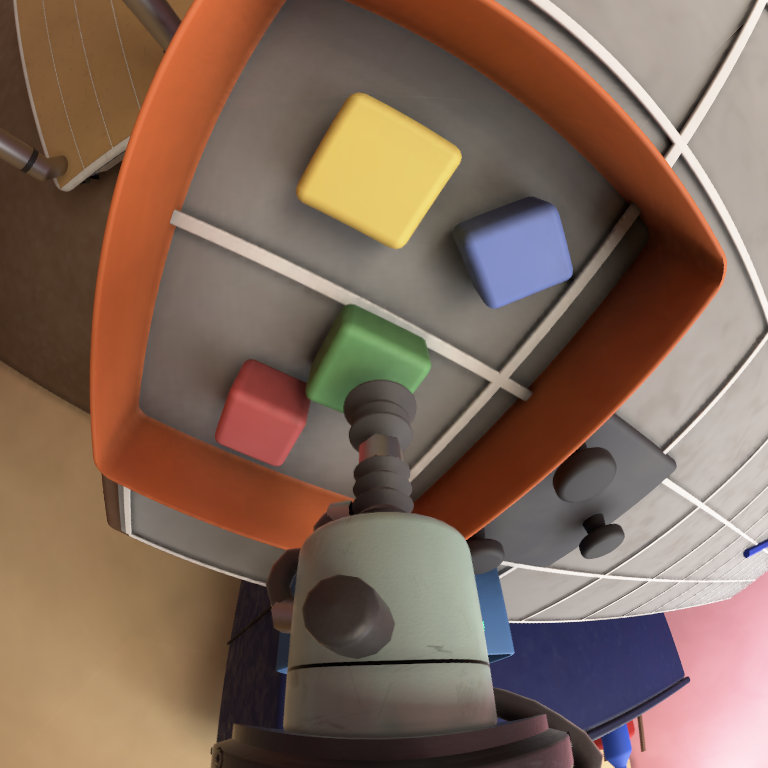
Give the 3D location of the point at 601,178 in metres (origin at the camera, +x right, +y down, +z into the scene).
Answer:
(0.085, -0.080, 0.110)

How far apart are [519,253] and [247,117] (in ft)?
0.343

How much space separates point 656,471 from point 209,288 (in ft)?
0.963

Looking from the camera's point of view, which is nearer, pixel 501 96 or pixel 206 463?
pixel 501 96

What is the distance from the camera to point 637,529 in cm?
27.4

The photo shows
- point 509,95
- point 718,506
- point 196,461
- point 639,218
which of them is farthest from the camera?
point 718,506

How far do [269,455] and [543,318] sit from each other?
13.2cm

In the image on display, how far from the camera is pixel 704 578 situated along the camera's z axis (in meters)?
0.474

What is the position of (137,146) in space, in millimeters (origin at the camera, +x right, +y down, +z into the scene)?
(-63, -61, 65)

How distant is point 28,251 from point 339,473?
1.304m

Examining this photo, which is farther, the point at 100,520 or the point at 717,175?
the point at 100,520

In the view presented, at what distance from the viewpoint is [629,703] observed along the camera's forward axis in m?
0.550

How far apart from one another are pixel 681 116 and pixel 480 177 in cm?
10.2

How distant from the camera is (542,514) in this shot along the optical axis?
0.223 metres

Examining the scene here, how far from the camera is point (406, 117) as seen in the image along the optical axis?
0.083m

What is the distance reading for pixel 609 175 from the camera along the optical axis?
0.350 ft

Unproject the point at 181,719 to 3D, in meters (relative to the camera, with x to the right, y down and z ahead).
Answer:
(-0.548, 0.908, 0.586)

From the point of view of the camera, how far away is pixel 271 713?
0.349m

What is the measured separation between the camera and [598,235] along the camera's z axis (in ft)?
0.408

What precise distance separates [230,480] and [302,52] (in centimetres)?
19.5

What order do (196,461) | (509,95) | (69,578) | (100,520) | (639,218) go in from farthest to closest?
(100,520) → (69,578) → (196,461) → (639,218) → (509,95)

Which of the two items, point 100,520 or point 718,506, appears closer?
point 718,506

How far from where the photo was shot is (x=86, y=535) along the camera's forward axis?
0.814m
